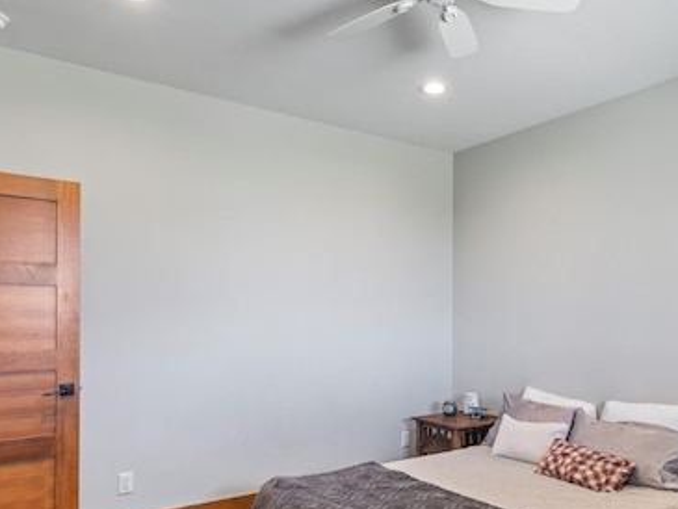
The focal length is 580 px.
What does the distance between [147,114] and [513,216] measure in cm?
268

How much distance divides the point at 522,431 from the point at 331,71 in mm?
2496

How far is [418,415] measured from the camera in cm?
479

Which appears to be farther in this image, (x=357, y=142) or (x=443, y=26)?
(x=357, y=142)

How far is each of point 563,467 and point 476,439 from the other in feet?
4.06

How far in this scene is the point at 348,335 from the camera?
4554mm

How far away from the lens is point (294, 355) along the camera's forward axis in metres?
4.32

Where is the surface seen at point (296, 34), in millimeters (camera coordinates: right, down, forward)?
(-195, -1124, 3181)

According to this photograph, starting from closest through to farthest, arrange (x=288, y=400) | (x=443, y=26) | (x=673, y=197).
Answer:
(x=443, y=26) < (x=673, y=197) < (x=288, y=400)

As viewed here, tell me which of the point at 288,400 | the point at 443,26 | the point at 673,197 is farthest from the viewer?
the point at 288,400

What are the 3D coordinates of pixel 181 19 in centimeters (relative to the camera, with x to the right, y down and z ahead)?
(-74, -114, 311)

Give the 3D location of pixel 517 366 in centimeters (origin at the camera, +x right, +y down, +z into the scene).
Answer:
(140, 88, 431)

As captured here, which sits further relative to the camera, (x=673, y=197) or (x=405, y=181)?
(x=405, y=181)

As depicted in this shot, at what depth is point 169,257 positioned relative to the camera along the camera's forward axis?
12.9 feet

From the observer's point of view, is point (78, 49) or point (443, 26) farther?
point (78, 49)

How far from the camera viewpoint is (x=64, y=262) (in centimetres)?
352

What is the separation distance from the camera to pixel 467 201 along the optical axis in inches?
197

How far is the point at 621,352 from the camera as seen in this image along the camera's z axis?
3.53 m

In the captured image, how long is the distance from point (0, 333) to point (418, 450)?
284cm

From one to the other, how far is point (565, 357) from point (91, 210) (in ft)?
10.6

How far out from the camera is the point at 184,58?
358 cm

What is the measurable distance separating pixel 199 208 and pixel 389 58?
1.60m

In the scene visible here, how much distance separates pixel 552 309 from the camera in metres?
4.06
